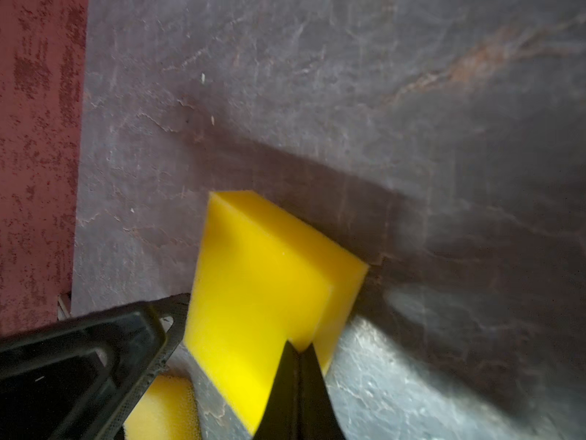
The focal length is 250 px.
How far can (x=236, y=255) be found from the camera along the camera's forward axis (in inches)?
4.09

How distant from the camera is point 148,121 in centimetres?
21.2

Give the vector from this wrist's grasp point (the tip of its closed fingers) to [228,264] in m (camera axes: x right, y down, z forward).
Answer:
(-0.027, -0.030, 0.012)

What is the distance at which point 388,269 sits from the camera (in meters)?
0.106

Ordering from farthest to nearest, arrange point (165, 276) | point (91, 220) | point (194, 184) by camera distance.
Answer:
point (91, 220), point (165, 276), point (194, 184)

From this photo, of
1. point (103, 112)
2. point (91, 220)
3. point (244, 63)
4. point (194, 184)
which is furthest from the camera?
point (91, 220)

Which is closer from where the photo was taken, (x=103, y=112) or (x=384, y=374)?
(x=384, y=374)

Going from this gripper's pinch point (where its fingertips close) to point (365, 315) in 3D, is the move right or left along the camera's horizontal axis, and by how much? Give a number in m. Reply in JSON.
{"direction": "right", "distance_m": 0.033}

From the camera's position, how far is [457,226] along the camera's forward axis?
0.297ft

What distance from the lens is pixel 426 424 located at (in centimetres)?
10.1

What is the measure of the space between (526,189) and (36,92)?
0.486 meters

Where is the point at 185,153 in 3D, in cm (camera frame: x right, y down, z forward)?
(-8.1, -4.7, 18.4)

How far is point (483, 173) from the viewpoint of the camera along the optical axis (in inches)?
3.34

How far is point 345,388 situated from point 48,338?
0.115 m

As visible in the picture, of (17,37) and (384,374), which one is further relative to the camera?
(17,37)

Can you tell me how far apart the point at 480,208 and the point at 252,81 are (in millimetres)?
127

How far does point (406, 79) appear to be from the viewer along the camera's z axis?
96 mm

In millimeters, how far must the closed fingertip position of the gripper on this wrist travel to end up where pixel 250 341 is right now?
19

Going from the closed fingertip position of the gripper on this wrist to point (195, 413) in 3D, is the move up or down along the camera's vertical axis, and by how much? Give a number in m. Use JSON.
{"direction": "down", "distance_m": 0.091}

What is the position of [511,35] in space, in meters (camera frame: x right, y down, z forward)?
(0.071, -0.056, 0.078)

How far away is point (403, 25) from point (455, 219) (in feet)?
0.241

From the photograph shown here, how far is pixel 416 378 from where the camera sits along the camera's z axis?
0.102 m

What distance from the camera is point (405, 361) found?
0.104m

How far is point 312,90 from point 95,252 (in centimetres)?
32.5

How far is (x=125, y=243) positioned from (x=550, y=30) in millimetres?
316

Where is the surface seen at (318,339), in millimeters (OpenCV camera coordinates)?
(9, 40, 89)
